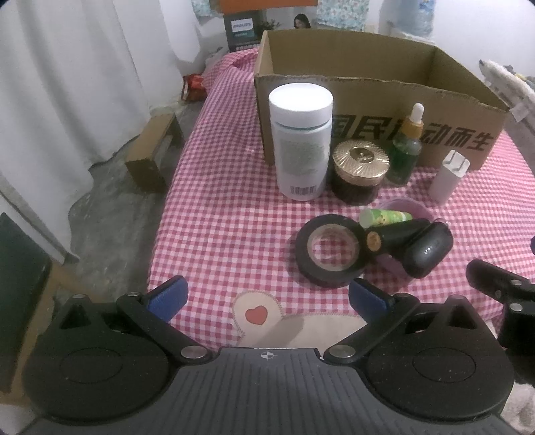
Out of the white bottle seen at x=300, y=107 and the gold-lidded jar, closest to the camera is the white bottle.
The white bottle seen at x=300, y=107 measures 4.9 cm across.
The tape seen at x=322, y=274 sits 21.9 cm from the camera.
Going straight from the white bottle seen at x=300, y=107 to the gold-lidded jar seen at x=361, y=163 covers 9.1 cm.
